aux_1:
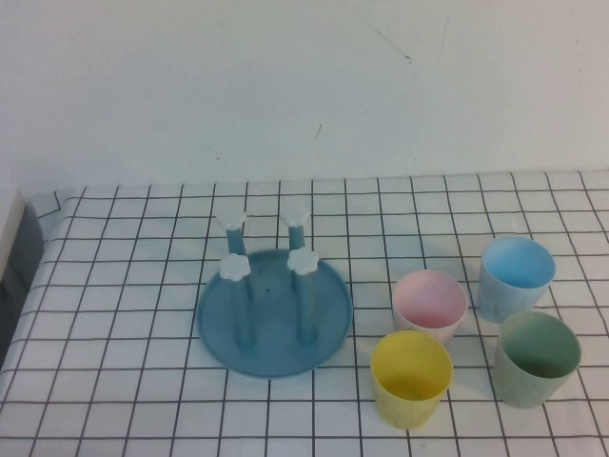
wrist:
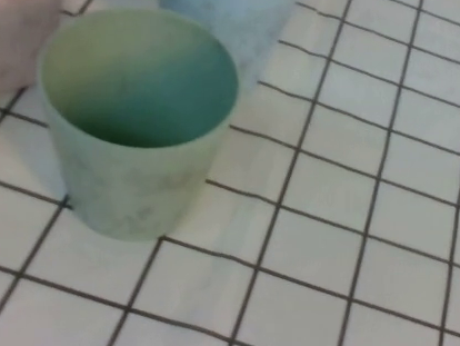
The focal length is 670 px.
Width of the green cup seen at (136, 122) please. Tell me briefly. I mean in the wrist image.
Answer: I'd put it at 74 mm.
